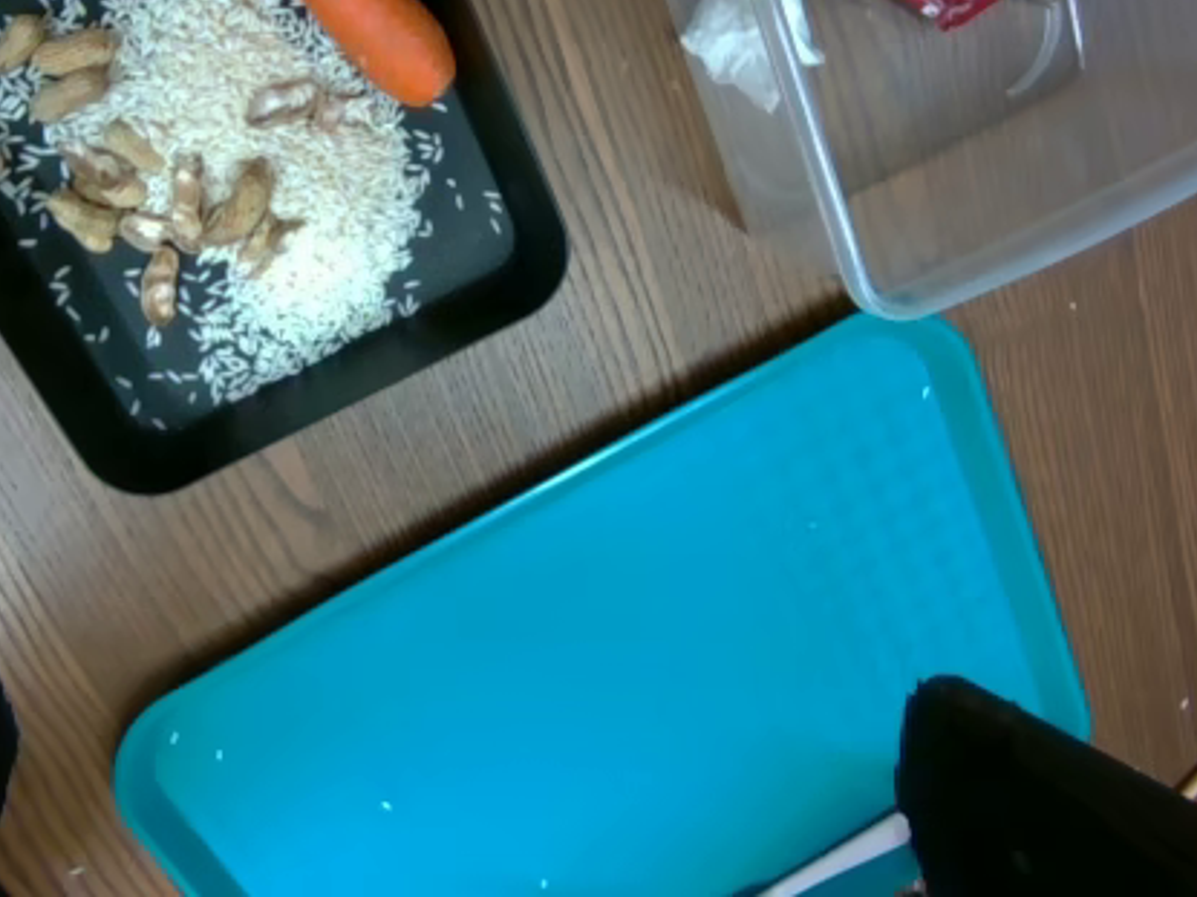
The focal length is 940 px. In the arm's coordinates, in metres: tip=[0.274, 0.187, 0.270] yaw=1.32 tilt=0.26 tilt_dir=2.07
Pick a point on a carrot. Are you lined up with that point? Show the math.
Carrot: at (376, 18)
Where the gripper would land: (319, 274)
Offset right in the image: about 0.021 m
Offset up in the image: about 0.089 m
Image right, in the arm's axes = (cos(yaw), sin(yaw)) = (cos(1.32), sin(1.32)) = (0.248, 0.969)
Image up, in the arm's axes = (-sin(yaw), cos(yaw)) = (-0.969, 0.248)
Move = offset right * image right + offset up * image up = 0.021 * (0.248, 0.969) + 0.089 * (-0.969, 0.248) = (-0.081, 0.042) m
Goal = tip + move = (0.274, 0.187) + (-0.081, 0.042) = (0.193, 0.229) m
Length of the move = sqrt((-0.081)^2 + 0.042^2) = 0.091 m
Lined up (within 0.02 m)? 0.091 >= 0.02, so no
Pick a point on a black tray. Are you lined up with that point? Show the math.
Black tray: at (151, 434)
Where the gripper would land: (319, 274)
Offset right in the image: about -0.065 m
Offset up in the image: about -0.061 m
Image right, in the arm's axes = (cos(yaw), sin(yaw)) = (cos(1.32), sin(1.32)) = (0.248, 0.969)
Image up, in the arm's axes = (-sin(yaw), cos(yaw)) = (-0.969, 0.248)
Move = offset right * image right + offset up * image up = -0.065 * (0.248, 0.969) + (-0.061) * (-0.969, 0.248) = (0.043, -0.078) m
Goal = tip + move = (0.274, 0.187) + (0.043, -0.078) = (0.317, 0.109) m
Length of the move = sqrt(0.043^2 + (-0.078)^2) = 0.089 m
Lined up (within 0.02 m)? 0.089 >= 0.02, so no
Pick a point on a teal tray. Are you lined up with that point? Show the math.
Teal tray: at (581, 710)
Where the gripper would land: (319, 274)
Offset right in the image: about 0.113 m
Offset up in the image: about -0.205 m
Image right, in the arm's axes = (cos(yaw), sin(yaw)) = (cos(1.32), sin(1.32)) = (0.248, 0.969)
Image up, in the arm's axes = (-sin(yaw), cos(yaw)) = (-0.969, 0.248)
Move = offset right * image right + offset up * image up = 0.113 * (0.248, 0.969) + (-0.205) * (-0.969, 0.248) = (0.227, 0.059) m
Goal = tip + move = (0.274, 0.187) + (0.227, 0.059) = (0.501, 0.246) m
Length of the move = sqrt(0.227^2 + 0.059^2) = 0.235 m
Lined up (within 0.02 m)? 0.235 >= 0.02, so no
